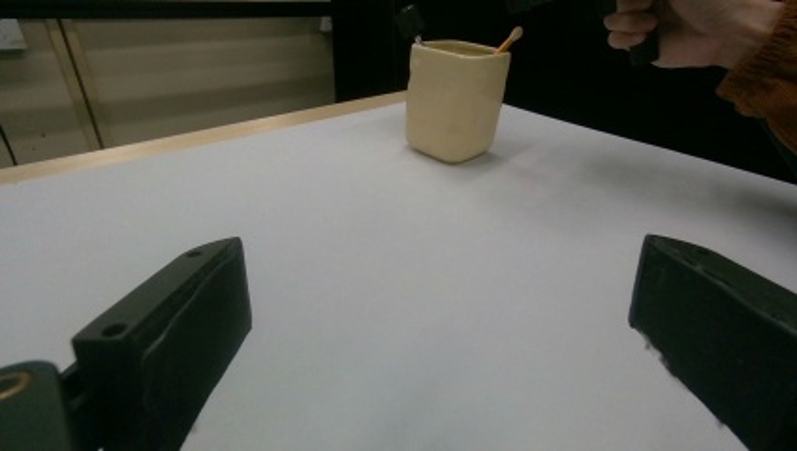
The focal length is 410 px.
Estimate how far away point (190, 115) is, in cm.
145.6
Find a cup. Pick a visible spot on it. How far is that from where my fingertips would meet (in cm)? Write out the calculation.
Where the fingertips would meet: pixel (436, 249), depth ~ 11.2 cm
Cup: pixel (457, 70), depth ~ 37.8 cm
Forward = object depth - fingertip depth = 37.8 - 11.2 = 26.6 cm
Right of the fingertips ~ 4.6 cm
Down from the fingertips ~ -15.1 cm
Straight-line distance = sqrt(forward**2 + right**2 + down**2) = sqrt(26.6**2 + 4.6**2 + (-15.1)**2) = 30.9 cm
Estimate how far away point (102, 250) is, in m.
0.27
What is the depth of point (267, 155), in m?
0.42
